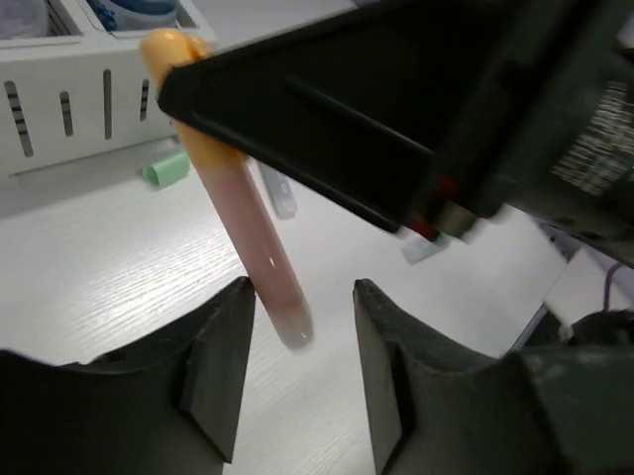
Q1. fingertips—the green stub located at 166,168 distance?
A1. 281 millimeters in a straight line.

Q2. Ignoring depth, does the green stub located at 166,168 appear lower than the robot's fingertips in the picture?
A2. No.

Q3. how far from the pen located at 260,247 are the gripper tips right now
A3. 28 millimeters from the fingertips.

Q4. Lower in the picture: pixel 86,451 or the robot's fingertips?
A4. Pixel 86,451 is lower in the picture.

